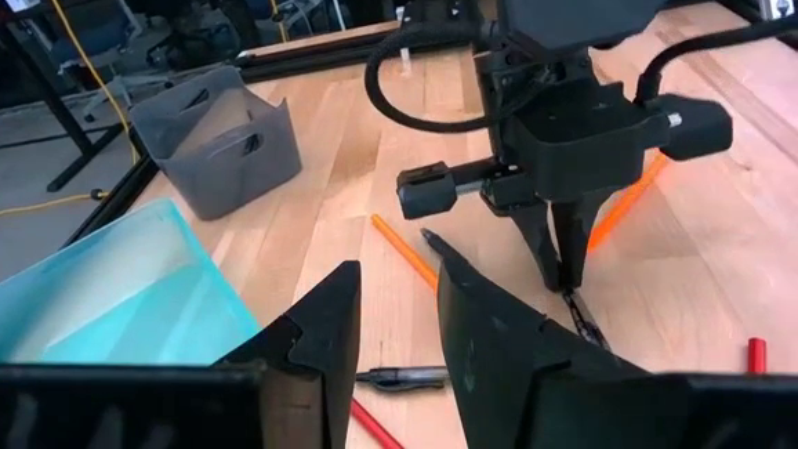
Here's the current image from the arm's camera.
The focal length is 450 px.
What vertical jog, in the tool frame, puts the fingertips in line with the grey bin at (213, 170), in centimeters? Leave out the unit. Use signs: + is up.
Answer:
-5.7
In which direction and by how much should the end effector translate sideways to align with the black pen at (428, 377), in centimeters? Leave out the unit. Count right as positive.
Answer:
3.0
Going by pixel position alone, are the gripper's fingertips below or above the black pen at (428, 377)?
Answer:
above
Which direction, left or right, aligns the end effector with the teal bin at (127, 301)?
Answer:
left
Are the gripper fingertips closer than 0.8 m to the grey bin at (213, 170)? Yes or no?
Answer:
yes
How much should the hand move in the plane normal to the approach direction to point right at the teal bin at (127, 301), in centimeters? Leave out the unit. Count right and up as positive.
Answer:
-21.6, -15.8
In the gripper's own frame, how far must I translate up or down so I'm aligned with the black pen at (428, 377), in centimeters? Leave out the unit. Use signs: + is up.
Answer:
-13.1
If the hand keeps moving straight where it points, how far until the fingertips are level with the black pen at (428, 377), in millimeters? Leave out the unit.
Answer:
117
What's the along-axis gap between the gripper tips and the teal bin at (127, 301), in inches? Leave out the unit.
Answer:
9.5
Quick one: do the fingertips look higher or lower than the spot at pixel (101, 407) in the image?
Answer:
higher
